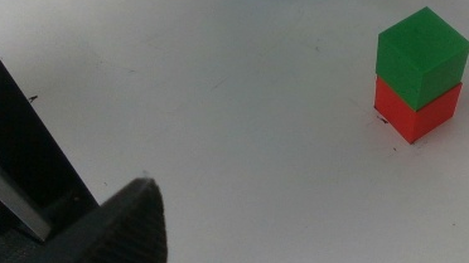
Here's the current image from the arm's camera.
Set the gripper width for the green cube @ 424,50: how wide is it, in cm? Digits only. 6.9
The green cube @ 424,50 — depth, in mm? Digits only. 423
